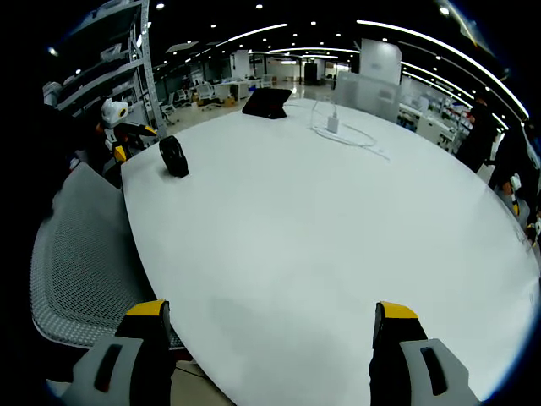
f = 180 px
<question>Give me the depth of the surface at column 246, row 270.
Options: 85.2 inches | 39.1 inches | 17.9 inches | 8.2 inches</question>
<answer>8.2 inches</answer>
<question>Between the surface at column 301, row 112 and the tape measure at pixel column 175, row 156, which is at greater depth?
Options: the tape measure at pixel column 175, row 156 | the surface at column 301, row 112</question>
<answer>the surface at column 301, row 112</answer>
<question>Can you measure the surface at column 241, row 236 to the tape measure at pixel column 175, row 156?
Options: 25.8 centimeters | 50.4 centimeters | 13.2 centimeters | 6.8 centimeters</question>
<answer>25.8 centimeters</answer>
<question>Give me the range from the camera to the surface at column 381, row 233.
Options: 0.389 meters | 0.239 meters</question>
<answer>0.239 meters</answer>
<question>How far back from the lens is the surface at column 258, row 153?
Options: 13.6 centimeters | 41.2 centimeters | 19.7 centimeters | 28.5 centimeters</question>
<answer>41.2 centimeters</answer>
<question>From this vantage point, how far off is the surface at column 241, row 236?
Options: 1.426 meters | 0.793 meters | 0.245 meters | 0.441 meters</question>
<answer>0.245 meters</answer>
